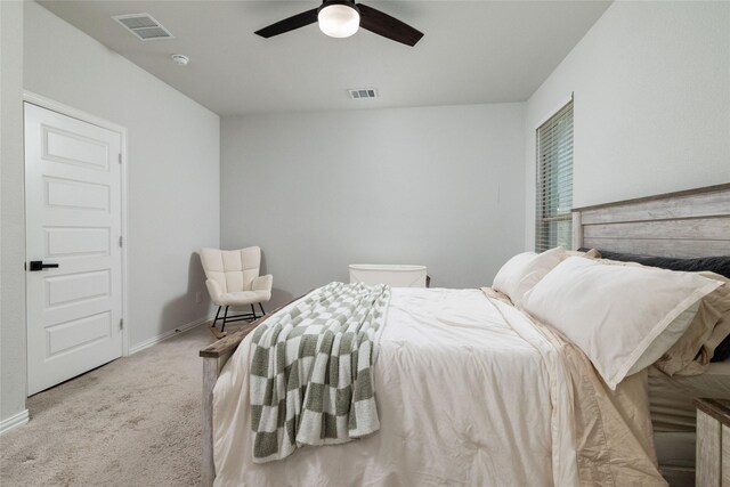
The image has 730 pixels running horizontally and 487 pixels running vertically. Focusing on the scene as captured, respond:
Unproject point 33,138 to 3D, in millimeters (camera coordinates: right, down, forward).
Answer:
(-2263, -717, 2256)

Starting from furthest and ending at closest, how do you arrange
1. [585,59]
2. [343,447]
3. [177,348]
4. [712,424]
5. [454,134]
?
1. [454,134]
2. [177,348]
3. [585,59]
4. [343,447]
5. [712,424]

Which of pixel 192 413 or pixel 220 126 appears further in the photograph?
pixel 220 126

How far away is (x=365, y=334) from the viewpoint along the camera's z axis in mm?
1400

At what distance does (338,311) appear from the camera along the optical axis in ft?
5.80

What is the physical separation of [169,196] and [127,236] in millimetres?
693

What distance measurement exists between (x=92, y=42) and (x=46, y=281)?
192 centimetres

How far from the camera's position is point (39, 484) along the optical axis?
148 centimetres

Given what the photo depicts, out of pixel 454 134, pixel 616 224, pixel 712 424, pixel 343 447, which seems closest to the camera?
pixel 712 424

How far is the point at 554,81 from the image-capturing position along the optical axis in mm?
3094

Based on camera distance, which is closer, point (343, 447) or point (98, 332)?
point (343, 447)

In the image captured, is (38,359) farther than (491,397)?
Yes

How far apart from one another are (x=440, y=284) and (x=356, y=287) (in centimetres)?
189

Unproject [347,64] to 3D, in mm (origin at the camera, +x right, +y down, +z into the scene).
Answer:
(-163, -1646, 3037)

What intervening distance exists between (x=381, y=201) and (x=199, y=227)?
227 cm

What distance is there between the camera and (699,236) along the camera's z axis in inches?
56.9

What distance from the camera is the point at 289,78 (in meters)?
3.32

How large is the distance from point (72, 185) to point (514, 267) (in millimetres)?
3339

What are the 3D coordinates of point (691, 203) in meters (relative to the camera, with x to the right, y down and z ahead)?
(1.45, -0.18, 1.47)

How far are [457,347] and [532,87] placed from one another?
10.8ft

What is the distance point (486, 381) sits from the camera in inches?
49.2

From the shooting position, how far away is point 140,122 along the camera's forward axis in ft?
10.4

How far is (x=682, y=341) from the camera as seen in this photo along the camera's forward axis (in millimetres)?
1164
